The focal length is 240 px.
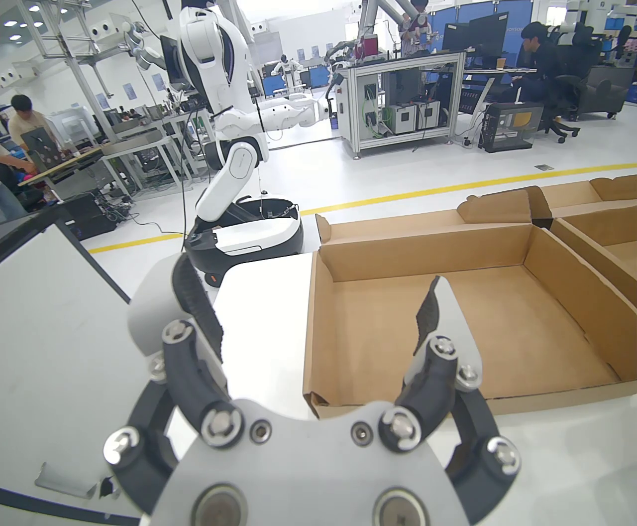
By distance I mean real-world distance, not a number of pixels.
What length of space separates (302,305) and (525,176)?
263.3 cm

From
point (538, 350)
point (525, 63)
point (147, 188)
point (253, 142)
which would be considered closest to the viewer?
point (538, 350)

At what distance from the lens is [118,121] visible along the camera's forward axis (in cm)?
338.6

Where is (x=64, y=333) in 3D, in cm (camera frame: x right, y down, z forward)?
(-40.3, 11.0, 36.3)

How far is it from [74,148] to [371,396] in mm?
4294

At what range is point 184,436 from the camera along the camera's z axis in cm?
24.7

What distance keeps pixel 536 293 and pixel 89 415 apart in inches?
28.20

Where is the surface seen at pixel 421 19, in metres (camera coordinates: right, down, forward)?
(1.193, -2.653, 2.336)

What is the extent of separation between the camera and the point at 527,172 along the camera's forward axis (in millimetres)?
2032

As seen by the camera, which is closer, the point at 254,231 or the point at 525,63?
the point at 254,231

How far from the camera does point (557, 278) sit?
0.285 meters

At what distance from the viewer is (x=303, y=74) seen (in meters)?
4.530

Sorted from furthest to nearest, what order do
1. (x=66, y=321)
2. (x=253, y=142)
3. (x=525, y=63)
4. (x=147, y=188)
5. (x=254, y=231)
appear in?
1. (x=147, y=188)
2. (x=525, y=63)
3. (x=254, y=231)
4. (x=253, y=142)
5. (x=66, y=321)

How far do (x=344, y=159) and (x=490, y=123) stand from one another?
1574 millimetres

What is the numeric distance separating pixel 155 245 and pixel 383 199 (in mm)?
2087

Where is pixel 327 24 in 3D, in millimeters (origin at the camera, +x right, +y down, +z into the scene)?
(289, -4233, 3908)

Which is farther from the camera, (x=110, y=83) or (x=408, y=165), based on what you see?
(x=110, y=83)

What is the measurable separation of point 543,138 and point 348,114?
7.461 ft

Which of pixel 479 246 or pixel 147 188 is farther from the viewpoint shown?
pixel 147 188

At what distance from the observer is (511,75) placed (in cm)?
240.8

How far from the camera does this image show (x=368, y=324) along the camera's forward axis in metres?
0.317

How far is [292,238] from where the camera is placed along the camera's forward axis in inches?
54.67

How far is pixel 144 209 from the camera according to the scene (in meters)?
2.838
